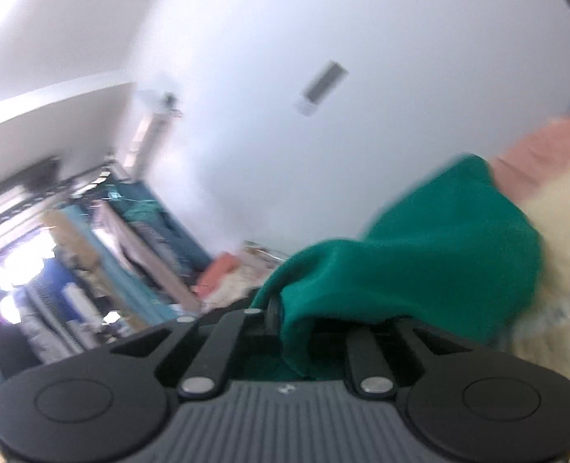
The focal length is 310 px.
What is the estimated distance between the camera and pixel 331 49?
131.8cm

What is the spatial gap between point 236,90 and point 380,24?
89.7 centimetres

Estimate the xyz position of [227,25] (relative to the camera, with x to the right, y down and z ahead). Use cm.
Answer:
(-33.3, -118.0, 144.6)

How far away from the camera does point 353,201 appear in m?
1.667

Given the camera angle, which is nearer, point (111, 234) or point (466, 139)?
point (466, 139)

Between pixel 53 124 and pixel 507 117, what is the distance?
251.2 centimetres

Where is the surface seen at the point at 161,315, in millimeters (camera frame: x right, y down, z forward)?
(-693, 475, 1582)

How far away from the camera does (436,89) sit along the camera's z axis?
1.190m

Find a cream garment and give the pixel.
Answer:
(563, 274)

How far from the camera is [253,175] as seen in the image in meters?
1.882

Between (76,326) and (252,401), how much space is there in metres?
1.778

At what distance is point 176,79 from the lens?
1746 millimetres

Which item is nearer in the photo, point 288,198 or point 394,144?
point 394,144

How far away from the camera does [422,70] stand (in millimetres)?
1182

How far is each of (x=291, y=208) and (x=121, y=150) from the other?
1.383 m

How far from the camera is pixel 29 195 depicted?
148.5 centimetres

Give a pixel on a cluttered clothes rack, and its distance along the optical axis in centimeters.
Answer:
(127, 250), 164.8 centimeters

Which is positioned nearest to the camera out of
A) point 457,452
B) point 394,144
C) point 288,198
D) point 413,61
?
point 457,452

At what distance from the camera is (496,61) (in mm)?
982
